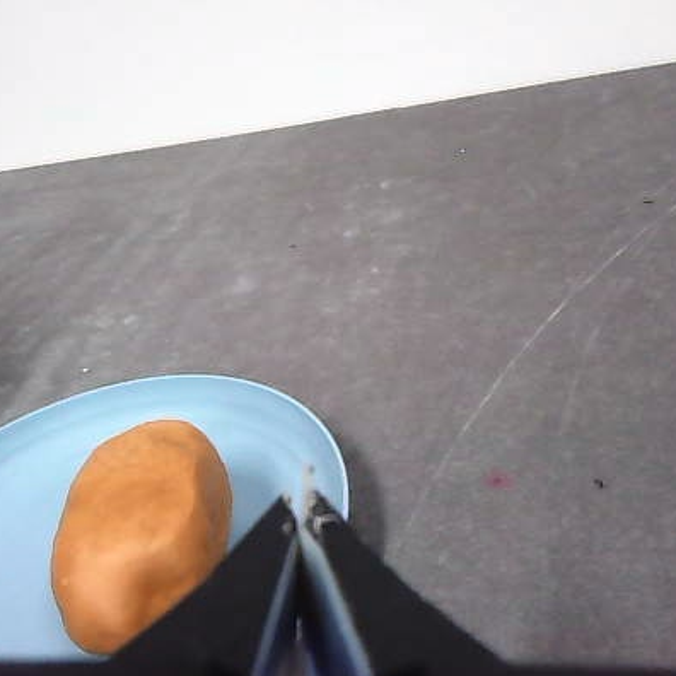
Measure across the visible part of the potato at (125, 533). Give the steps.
True span ≈ 7.5 cm
Edges: (53, 592), (219, 459)
Span in the image = √((219 − 53)² + (592 − 459)²) = 213 px
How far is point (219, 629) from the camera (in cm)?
8.5
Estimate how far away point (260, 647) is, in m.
0.084
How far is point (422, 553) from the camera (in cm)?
27.9
